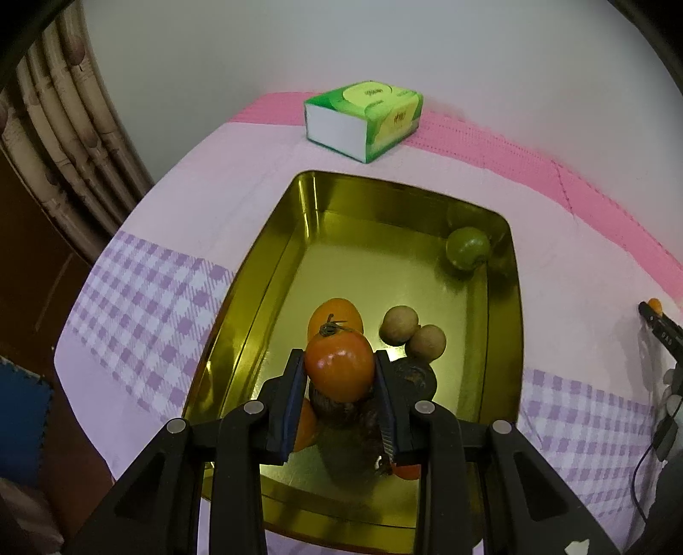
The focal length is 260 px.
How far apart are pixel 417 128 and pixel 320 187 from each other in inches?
8.67

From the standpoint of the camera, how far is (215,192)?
0.256 m

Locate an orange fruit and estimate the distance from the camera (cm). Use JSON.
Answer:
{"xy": [337, 310], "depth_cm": 15.8}

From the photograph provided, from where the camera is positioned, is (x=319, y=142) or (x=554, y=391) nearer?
(x=554, y=391)

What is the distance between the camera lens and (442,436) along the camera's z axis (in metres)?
0.062

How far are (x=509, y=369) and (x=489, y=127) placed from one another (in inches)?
16.21

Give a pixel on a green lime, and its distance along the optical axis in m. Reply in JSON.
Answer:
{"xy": [468, 248], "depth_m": 0.182}

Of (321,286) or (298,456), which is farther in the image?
(321,286)

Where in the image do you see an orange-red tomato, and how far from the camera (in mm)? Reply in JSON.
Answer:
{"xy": [340, 367], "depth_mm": 97}

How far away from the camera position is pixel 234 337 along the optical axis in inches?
6.18

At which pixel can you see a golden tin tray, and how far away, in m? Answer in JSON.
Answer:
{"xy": [504, 299], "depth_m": 0.159}

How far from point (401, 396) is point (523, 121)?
473 millimetres

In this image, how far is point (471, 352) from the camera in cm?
17.1

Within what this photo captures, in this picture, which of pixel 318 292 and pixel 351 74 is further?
pixel 351 74

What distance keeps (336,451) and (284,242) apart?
0.513 feet

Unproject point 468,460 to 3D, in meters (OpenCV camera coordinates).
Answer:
(0.040, 0.053, 0.063)

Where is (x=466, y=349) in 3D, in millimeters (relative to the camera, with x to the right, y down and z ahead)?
(92, 43, 173)

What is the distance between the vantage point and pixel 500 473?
0.046 m

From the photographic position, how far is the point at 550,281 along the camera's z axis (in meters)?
0.199

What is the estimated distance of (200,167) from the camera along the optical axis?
0.283m

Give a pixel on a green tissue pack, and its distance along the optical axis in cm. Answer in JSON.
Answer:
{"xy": [363, 120], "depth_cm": 22.7}

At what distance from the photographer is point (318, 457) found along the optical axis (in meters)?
0.141
